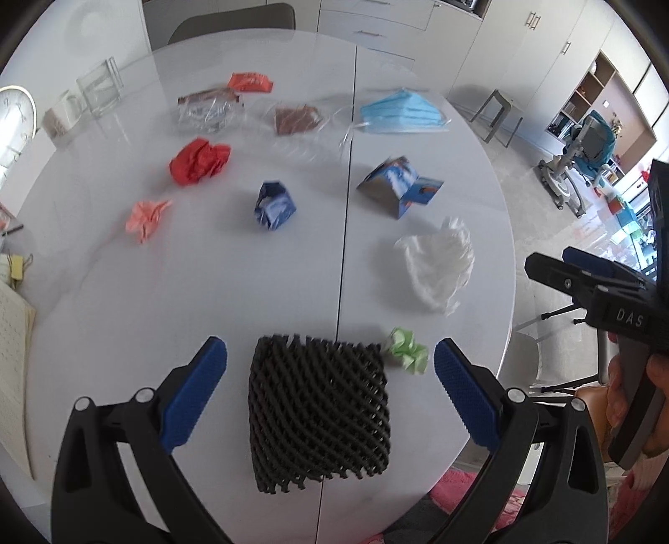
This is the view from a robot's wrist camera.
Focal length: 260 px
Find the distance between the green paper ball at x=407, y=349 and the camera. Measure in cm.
19.7
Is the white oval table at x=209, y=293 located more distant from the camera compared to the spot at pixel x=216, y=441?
yep
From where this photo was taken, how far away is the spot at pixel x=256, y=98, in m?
0.340
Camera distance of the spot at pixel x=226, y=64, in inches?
15.6
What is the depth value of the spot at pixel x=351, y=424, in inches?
6.5
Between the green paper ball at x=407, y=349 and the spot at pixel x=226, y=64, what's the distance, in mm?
631
